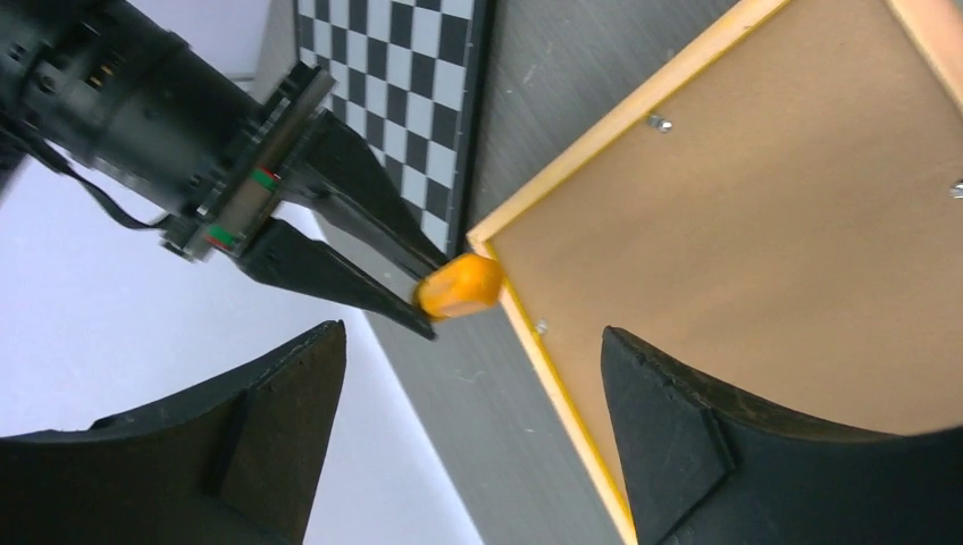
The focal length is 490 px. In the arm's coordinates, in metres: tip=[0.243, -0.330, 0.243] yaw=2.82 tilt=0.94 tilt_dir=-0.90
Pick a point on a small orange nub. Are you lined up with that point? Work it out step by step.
Small orange nub: at (459, 290)
Spot straight below the gripper: (756, 207)
Offset right in the picture: about -0.008 m
Offset up in the picture: about 0.012 m, ignoring height (the point only appears below the landing spot because of the viewpoint)
Picture right, in the arm's axes = (cos(yaw), sin(yaw)) = (cos(2.82), sin(2.82)) = (-0.949, 0.316)
Picture up, in the arm's axes = (-sin(yaw), cos(yaw)) = (-0.316, -0.949)
Move = offset right * picture right + offset up * picture up = -0.008 * (-0.949, 0.316) + 0.012 * (-0.316, -0.949) = (0.004, -0.014) m
New position = tip + move = (0.243, -0.330) + (0.004, -0.014) = (0.247, -0.344) m
Distance to move = sqrt(0.004^2 + (-0.014)^2) = 0.015 m
Lined up (within 0.02 m)? 0.015 < 0.02, so yes
